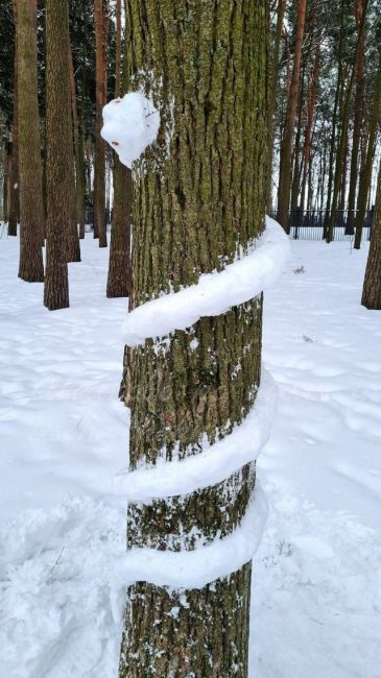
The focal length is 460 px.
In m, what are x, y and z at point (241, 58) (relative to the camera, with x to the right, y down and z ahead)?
(0.12, -0.64, 1.06)

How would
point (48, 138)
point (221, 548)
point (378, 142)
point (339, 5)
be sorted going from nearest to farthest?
point (221, 548) → point (48, 138) → point (339, 5) → point (378, 142)

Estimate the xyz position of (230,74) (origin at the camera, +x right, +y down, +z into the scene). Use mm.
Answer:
(90, -601, 1053)

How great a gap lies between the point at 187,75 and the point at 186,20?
115 mm

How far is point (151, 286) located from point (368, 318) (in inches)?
216

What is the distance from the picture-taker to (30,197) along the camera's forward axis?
8.58 meters

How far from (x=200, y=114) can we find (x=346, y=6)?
662 inches

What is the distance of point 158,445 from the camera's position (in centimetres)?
121

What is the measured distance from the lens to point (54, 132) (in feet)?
20.9

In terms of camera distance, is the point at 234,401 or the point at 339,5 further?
the point at 339,5

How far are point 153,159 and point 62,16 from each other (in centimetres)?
663

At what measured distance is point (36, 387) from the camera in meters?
3.96

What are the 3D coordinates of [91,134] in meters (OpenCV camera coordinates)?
(-4.36, -9.02, 20.38)

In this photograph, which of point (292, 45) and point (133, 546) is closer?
point (133, 546)

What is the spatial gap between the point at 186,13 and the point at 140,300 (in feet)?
2.17

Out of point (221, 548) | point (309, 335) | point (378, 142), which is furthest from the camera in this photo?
point (378, 142)

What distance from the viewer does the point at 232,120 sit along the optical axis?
3.55ft

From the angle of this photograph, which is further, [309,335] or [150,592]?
[309,335]

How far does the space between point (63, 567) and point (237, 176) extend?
1.91m

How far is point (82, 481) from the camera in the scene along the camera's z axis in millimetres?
2672

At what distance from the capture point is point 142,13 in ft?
3.51

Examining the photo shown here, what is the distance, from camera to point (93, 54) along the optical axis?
632 inches

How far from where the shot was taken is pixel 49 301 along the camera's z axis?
685 cm
